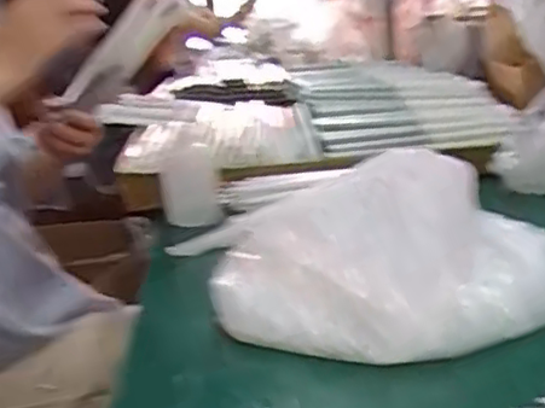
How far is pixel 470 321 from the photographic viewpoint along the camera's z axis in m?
0.51

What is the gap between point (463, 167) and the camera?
668 millimetres

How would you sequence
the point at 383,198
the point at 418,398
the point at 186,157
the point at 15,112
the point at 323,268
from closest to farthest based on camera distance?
the point at 418,398
the point at 323,268
the point at 383,198
the point at 186,157
the point at 15,112

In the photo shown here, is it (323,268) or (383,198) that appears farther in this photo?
(383,198)

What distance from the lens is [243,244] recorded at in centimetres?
67.4

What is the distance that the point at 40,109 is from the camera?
3.264ft

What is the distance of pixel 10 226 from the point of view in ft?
3.47

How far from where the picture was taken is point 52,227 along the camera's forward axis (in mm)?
2057

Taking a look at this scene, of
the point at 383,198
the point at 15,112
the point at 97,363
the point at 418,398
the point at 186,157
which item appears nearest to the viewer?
the point at 418,398

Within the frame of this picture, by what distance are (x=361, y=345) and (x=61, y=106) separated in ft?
1.99

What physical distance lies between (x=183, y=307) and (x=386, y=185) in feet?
0.73

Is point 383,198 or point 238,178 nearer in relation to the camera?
point 383,198

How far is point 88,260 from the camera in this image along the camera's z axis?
1986 mm

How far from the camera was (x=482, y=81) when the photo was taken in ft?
3.64

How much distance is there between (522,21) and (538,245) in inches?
19.41

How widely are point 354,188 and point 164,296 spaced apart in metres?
0.24

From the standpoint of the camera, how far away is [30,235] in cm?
110.8

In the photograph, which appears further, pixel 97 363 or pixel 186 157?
pixel 97 363

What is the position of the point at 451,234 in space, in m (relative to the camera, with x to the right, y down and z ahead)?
(0.145, 0.025, 0.579)

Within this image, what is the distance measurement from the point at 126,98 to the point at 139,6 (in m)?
0.39

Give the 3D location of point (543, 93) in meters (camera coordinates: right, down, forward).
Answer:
(0.360, -0.148, 0.949)

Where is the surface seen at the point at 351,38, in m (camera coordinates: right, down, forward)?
(0.184, -0.383, 1.713)

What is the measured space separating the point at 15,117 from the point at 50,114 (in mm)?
168
